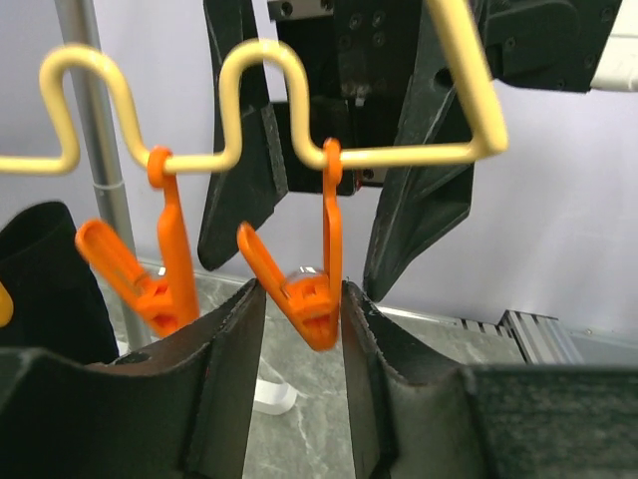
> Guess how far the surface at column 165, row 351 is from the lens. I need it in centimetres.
7.9
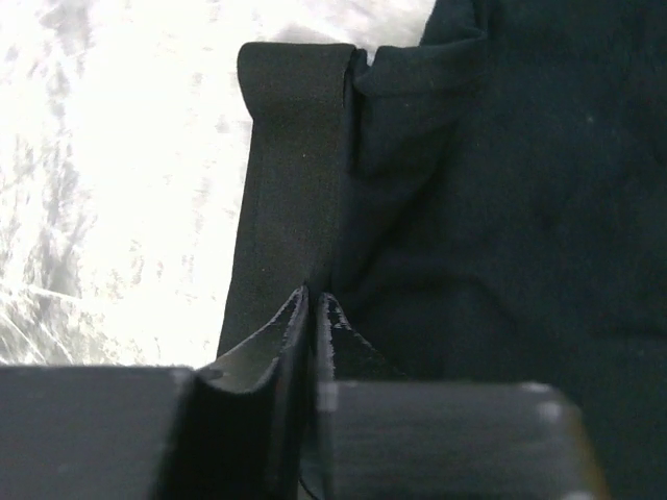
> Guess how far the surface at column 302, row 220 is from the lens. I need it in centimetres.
14.9
